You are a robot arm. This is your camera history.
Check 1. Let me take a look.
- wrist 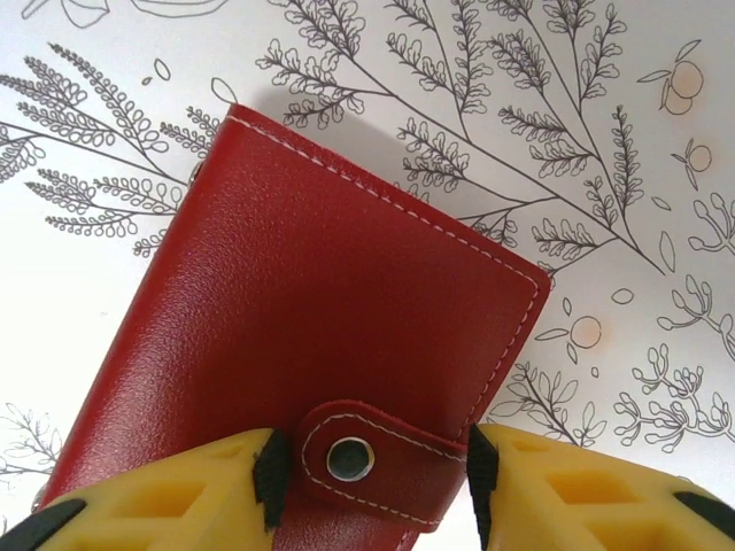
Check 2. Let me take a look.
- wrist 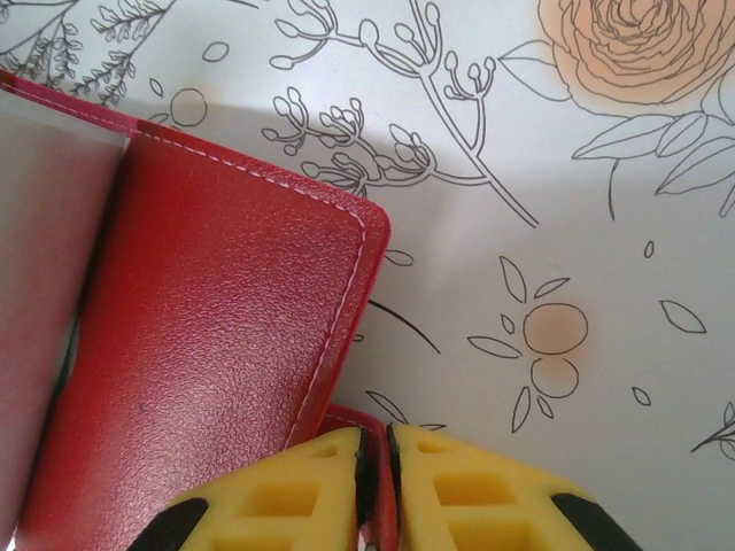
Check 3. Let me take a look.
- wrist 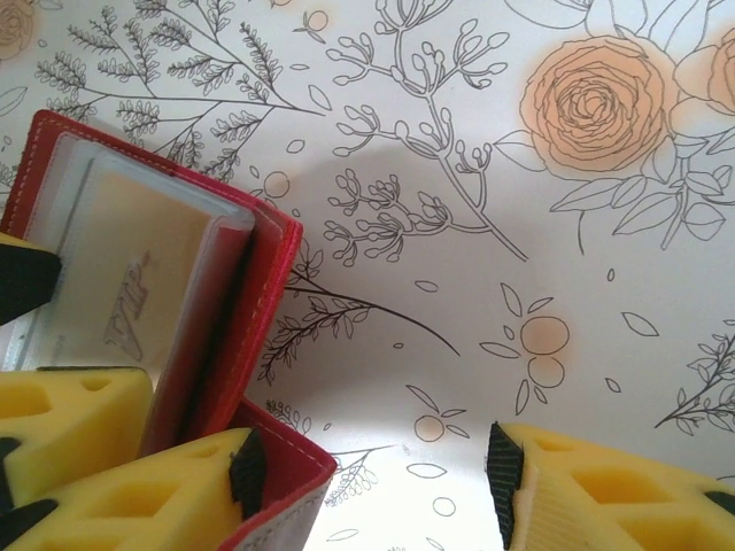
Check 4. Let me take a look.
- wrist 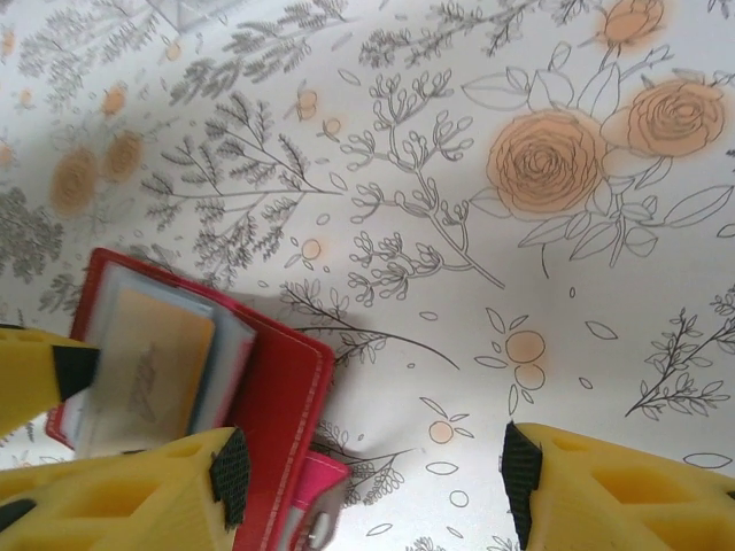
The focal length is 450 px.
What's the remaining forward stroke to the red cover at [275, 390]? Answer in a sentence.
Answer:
Along where the gripper points, the separation between its tips and the red cover at [275, 390] is 0.068 metres.
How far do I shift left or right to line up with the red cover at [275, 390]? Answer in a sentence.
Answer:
To line the gripper up with the red cover at [275, 390], it needs to move 0.037 metres left.
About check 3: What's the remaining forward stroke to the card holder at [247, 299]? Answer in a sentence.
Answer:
Projected onto the approach axis, the distance from the fingertips to the card holder at [247, 299] comes to 0.031 metres.
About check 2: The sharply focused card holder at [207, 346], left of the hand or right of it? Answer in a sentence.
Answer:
For alignment with the sharply focused card holder at [207, 346], the direction of travel is left.
